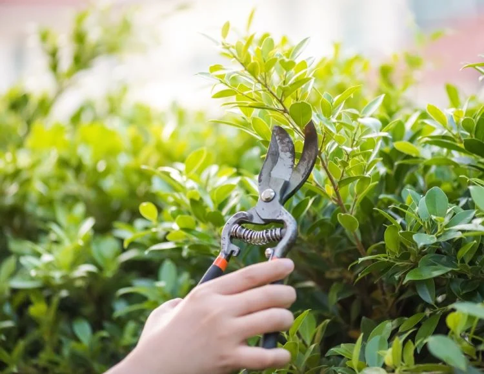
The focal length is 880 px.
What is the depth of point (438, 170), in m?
0.94
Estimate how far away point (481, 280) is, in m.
0.77
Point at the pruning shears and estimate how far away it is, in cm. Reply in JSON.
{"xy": [270, 206], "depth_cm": 74.7}
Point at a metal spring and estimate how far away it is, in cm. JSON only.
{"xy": [257, 234], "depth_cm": 72.5}
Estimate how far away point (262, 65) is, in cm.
76.2
